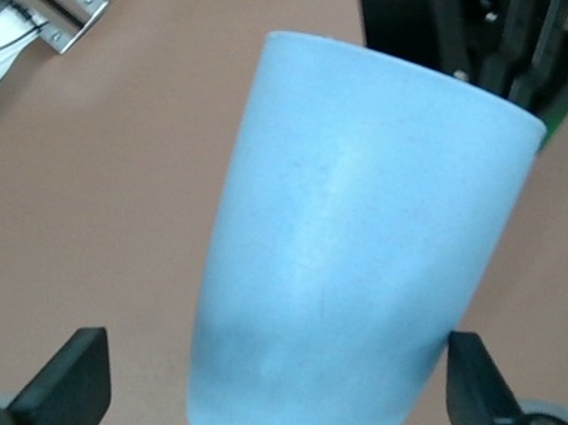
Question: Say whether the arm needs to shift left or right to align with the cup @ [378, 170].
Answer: right

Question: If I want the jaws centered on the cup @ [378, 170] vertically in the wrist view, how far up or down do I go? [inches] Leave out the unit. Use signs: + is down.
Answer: -2.3

